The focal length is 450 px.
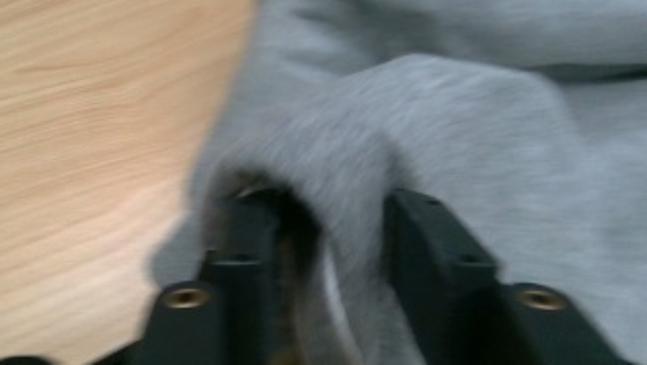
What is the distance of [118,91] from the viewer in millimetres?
215

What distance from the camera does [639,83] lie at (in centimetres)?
21.8

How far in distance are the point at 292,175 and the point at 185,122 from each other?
12.7 cm

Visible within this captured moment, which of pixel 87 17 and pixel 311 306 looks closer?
pixel 311 306

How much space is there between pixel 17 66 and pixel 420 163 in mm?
216

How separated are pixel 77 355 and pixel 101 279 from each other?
0.030 m

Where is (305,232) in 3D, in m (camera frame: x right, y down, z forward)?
(-0.005, 0.012, 0.108)

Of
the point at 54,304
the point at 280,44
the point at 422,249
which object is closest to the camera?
the point at 422,249

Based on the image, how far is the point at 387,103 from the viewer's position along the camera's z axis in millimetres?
127

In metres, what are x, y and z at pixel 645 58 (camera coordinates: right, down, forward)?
(0.140, -0.054, 0.206)

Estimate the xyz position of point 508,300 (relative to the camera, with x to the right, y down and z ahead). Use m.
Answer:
(0.028, 0.018, 0.070)

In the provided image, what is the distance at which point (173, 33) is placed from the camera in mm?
233

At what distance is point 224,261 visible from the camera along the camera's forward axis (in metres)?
0.074

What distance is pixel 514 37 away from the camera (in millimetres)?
194

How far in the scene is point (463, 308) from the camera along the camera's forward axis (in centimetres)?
7.5

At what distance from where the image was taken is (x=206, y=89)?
0.711 ft

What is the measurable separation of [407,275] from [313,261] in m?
0.024

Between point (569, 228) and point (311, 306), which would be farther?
point (569, 228)

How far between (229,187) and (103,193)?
0.353ft

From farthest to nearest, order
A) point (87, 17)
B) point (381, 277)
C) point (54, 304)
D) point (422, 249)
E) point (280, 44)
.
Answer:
point (87, 17), point (280, 44), point (54, 304), point (381, 277), point (422, 249)

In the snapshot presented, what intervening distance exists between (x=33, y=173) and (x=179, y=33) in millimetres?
101

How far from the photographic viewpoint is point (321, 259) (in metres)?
0.102

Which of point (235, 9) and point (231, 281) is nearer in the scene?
point (231, 281)
